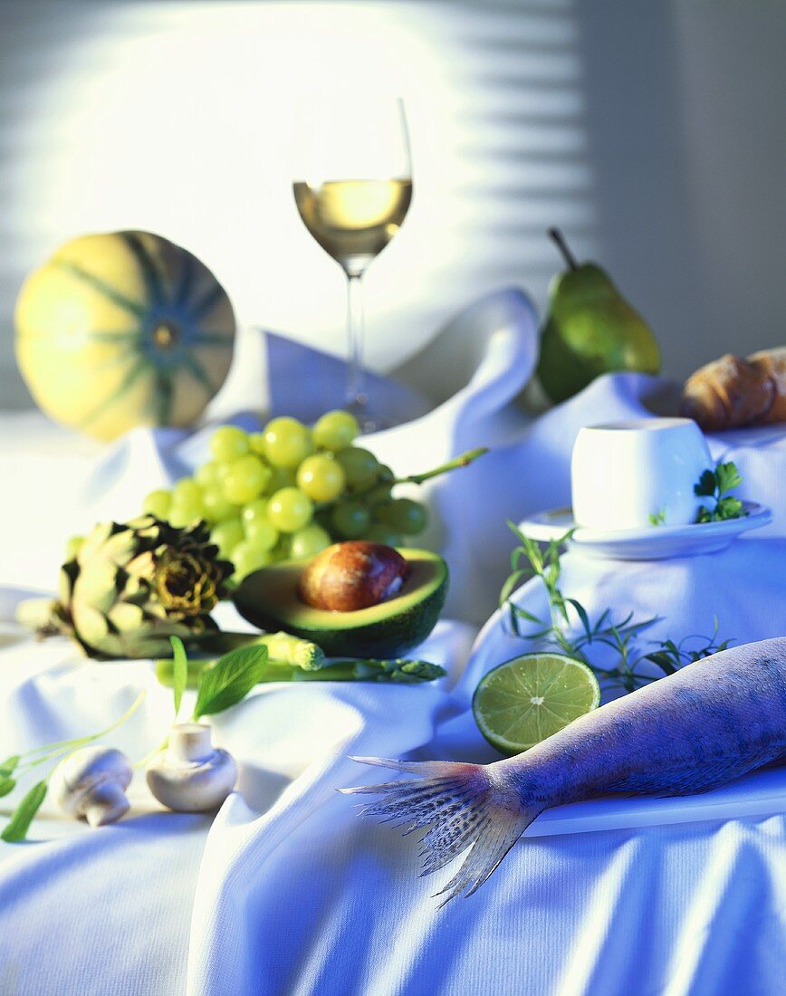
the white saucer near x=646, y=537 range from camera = 0.902 m
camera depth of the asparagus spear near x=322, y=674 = 0.877 m
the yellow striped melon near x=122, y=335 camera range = 1.181 m
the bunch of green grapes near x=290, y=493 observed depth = 1.007 m
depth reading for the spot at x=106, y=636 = 0.917 m
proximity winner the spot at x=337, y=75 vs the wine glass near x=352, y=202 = the wine glass near x=352, y=202
